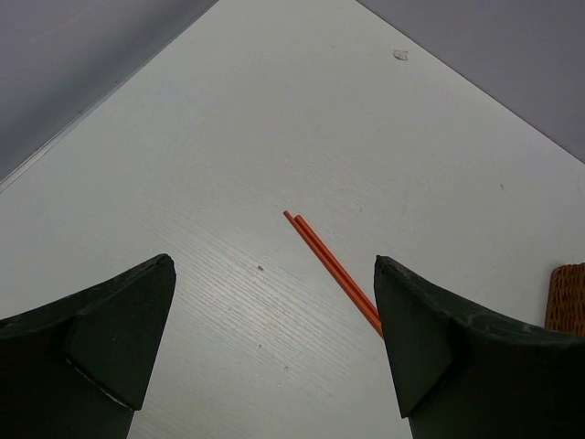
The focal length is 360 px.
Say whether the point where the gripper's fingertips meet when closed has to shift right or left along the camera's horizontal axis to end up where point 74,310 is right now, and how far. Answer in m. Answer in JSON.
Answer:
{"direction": "left", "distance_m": 0.046}

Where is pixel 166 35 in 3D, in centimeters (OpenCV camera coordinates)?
(-16.3, -25.8, 48.9)

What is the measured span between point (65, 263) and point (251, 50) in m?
0.36

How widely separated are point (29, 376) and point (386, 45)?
63.6 centimetres

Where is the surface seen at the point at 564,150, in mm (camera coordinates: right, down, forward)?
(488, -127, 620)

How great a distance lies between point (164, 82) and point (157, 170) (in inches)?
4.78

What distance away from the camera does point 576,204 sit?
580mm

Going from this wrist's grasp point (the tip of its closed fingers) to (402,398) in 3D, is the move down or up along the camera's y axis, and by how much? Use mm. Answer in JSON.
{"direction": "down", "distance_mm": 38}

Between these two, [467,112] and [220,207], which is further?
[467,112]

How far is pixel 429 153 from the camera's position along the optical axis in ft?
1.71

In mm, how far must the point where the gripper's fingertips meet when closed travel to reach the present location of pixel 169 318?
235

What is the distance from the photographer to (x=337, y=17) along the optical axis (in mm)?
567

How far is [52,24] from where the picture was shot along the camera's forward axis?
346 millimetres

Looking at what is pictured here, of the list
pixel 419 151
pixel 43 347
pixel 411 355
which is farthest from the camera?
pixel 419 151

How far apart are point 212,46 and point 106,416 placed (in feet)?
1.58

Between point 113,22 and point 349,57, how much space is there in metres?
0.33

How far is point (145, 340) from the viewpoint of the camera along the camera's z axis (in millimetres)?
120

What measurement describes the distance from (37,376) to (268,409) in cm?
31.2

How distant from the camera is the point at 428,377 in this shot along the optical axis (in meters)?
0.09

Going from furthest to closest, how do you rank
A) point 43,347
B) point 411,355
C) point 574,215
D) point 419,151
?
point 574,215 > point 419,151 > point 411,355 > point 43,347

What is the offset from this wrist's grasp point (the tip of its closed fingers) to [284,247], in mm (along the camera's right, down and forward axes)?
(4, 11, 256)

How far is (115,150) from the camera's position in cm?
38.9

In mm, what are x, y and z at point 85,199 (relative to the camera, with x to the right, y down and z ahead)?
(-203, -24, 362)

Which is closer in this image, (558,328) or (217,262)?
(217,262)

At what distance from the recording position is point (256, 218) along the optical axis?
0.41m

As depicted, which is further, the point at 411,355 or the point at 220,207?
the point at 220,207

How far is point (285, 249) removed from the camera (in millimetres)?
405
